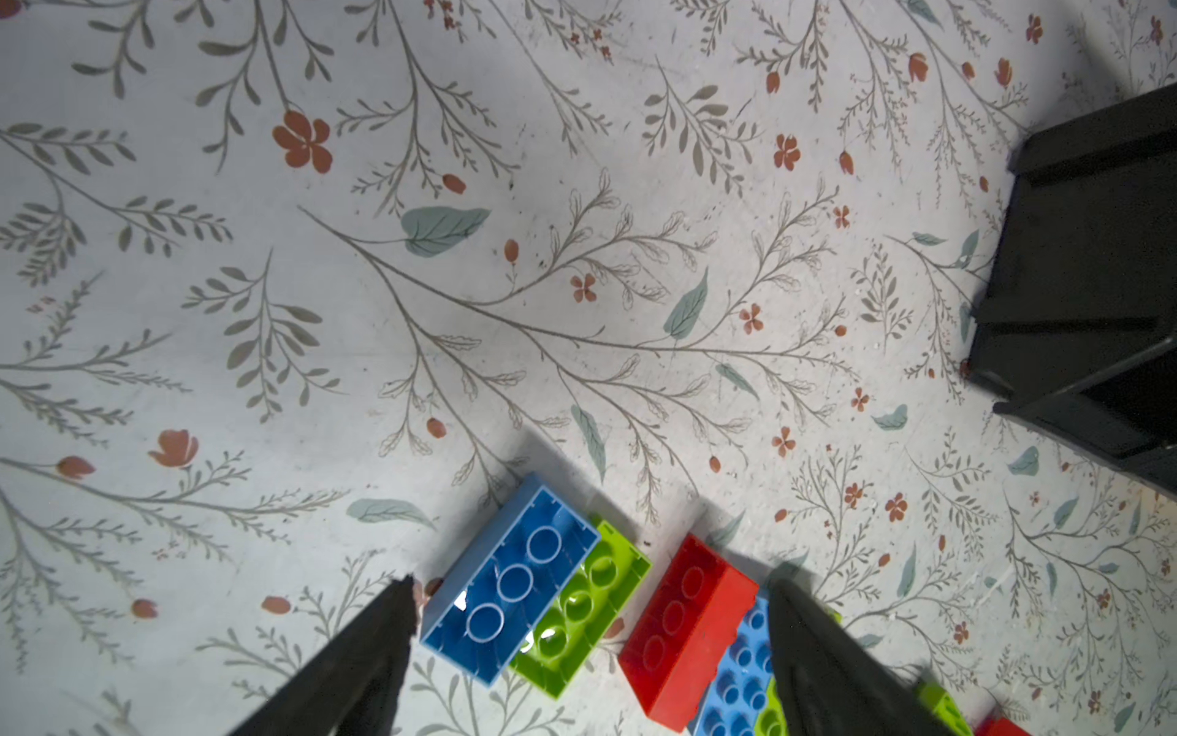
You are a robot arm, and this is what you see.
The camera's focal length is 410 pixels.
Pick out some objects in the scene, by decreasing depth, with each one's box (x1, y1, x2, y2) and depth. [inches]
1. blue toy brick: [690, 594, 773, 736], 7.2 in
2. green toy brick: [510, 516, 651, 698], 6.7 in
3. red toy brick: [619, 534, 758, 731], 6.5 in
4. blue toy brick: [421, 473, 600, 686], 5.8 in

